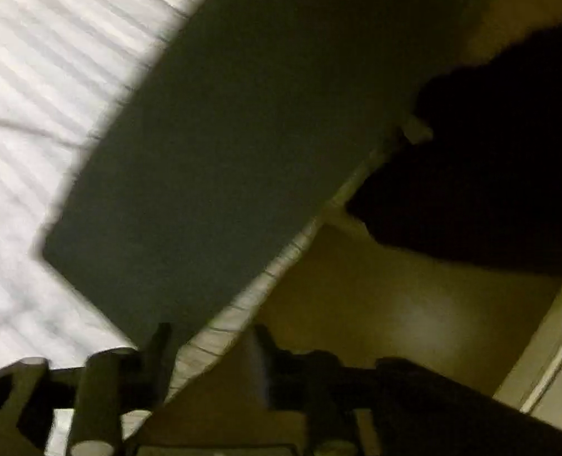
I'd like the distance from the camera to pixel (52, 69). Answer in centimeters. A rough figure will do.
21 centimeters

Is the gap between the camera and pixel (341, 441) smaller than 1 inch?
no

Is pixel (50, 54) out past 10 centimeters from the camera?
yes

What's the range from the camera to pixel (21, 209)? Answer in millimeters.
210 millimeters

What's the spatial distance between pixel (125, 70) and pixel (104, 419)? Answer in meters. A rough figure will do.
0.20 meters

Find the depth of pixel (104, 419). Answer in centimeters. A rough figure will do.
7 centimeters

